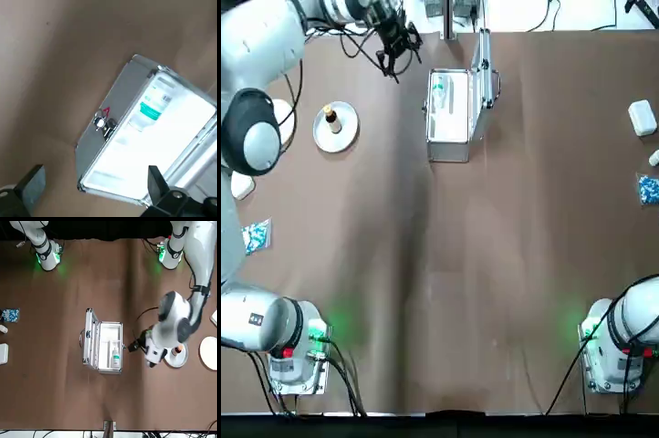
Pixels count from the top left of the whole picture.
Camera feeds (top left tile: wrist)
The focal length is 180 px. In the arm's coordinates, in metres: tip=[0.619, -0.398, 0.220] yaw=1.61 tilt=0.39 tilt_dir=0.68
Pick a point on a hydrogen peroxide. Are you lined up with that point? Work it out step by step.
Hydrogen peroxide: at (153, 106)
Going straight down, the gripper lands at: (77, 91)
Offset right in the image ≈ 0.102 m
Offset up in the image ≈ 0.008 m, ignoring height (the point only appears below the landing spot because of the viewpoint)
Image right, in the arm's axes = (cos(yaw), sin(yaw)) = (cos(1.61), sin(1.61)) = (-0.039, 0.999)
Image up, in the arm's axes = (-sin(yaw), cos(yaw)) = (-0.999, -0.039)
Move = offset right × image right + offset up × image up = 0.102 × (-0.039, 0.999) + 0.008 × (-0.999, -0.039) = (-0.012, 0.102) m
Goal = tip + move = (0.619, -0.398) + (-0.012, 0.102) = (0.607, -0.296) m
Distance to move = √((-0.012)² + 0.102²) = 0.103 m
Lined up (within 0.02 m)? 0.103 ≥ 0.02, so no
